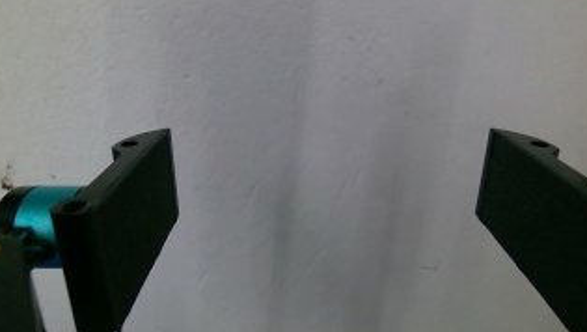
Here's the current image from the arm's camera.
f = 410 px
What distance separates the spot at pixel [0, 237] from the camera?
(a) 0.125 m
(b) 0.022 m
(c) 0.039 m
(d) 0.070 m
d
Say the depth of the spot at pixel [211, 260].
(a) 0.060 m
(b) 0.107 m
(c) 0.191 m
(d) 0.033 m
c
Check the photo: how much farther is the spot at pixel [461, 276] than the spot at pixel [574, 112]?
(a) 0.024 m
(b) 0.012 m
a
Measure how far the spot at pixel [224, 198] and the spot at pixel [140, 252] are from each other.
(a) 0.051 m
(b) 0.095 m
b
